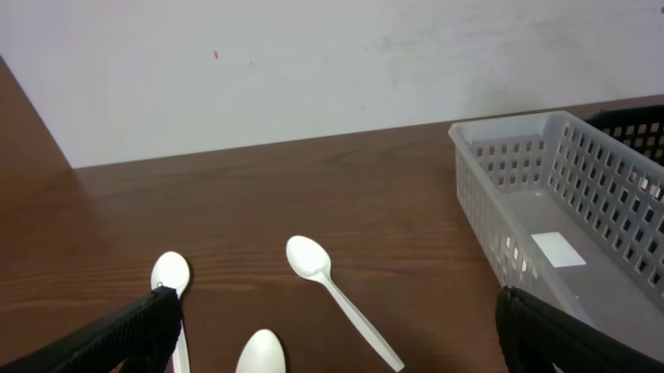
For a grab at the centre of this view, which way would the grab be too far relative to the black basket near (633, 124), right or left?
left
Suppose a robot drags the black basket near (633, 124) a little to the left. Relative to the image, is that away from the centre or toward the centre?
toward the centre
